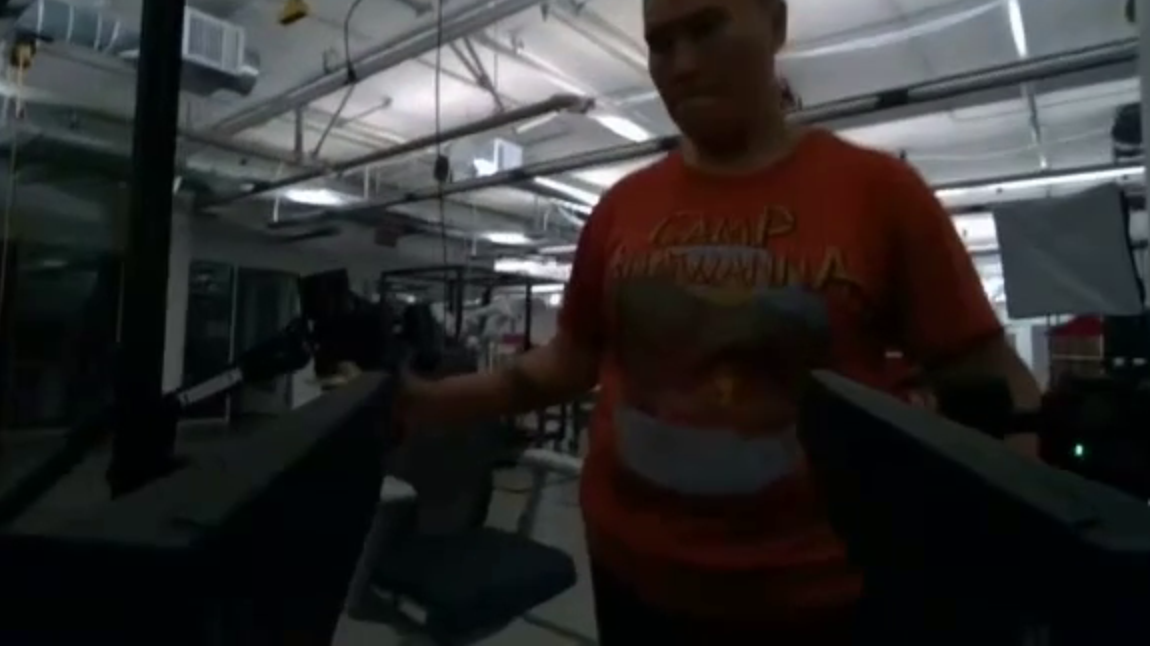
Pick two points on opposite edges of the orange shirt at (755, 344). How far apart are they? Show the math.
Physical size ≈ 55.6 cm
Edges: (627, 582), (862, 148)
Size in the image = √((862 − 627)² + (582 − 148)²) = 494 px
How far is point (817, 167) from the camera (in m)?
0.670
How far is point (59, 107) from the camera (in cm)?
434.4
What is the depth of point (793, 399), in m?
0.658
